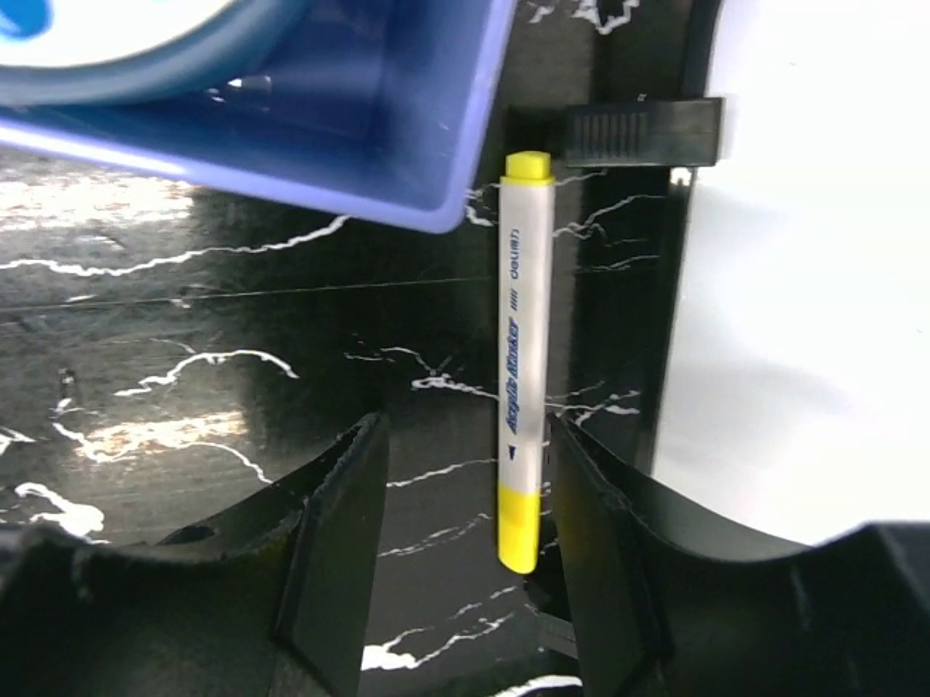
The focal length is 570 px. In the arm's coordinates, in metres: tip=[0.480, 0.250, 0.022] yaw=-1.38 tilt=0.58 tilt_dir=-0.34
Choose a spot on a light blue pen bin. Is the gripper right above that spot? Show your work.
Light blue pen bin: pixel (359, 122)
Spot straight below the gripper: (452, 410)
Offset right in the image: about -0.019 m
Offset up in the image: about 0.075 m
Image right, in the arm's axes = (cos(yaw), sin(yaw)) = (cos(-1.38), sin(-1.38)) = (0.190, -0.982)
Image up, in the arm's axes = (-sin(yaw), cos(yaw)) = (0.982, 0.190)
Move = offset right * image right + offset up * image up = -0.019 * (0.190, -0.982) + 0.075 * (0.982, 0.190) = (0.070, 0.033) m
New position = tip + move = (0.480, 0.250) + (0.070, 0.033) = (0.550, 0.283) m
Length of the move = sqrt(0.070^2 + 0.033^2) = 0.077 m
Lined up (within 0.02 m)? 0.077 >= 0.02, so no
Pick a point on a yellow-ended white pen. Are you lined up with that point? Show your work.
Yellow-ended white pen: pixel (528, 185)
Spot straight below the gripper: (452, 410)
Offset right in the image: about 0.017 m
Offset up in the image: about 0.061 m
Image right, in the arm's axes = (cos(yaw), sin(yaw)) = (cos(-1.38), sin(-1.38)) = (0.190, -0.982)
Image up, in the arm's axes = (-sin(yaw), cos(yaw)) = (0.982, 0.190)
Move = offset right * image right + offset up * image up = 0.017 * (0.190, -0.982) + 0.061 * (0.982, 0.190) = (0.063, -0.005) m
New position = tip + move = (0.480, 0.250) + (0.063, -0.005) = (0.543, 0.245) m
Length of the move = sqrt(0.063^2 + (-0.005)^2) = 0.063 m
Lined up (within 0.02 m)? 0.063 >= 0.02, so no
